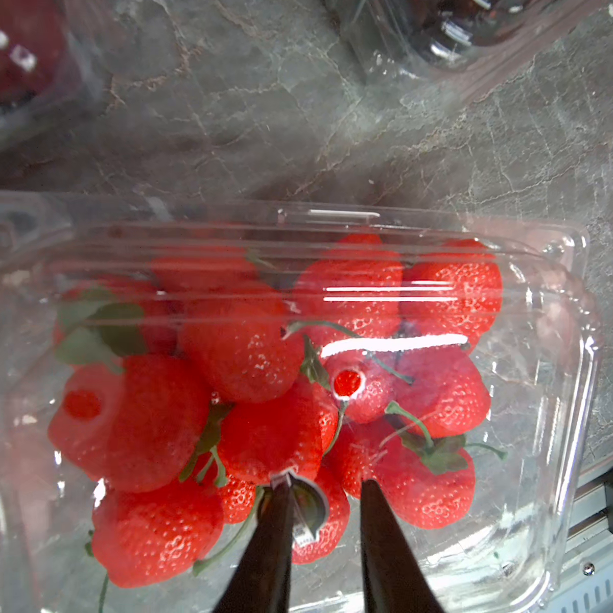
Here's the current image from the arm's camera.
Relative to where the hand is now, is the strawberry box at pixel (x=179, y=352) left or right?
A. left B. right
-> A
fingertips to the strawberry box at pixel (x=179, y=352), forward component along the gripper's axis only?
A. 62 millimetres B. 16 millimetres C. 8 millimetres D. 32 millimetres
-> D
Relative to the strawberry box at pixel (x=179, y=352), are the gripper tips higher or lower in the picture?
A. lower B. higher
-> A
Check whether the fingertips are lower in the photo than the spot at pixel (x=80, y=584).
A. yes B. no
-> B
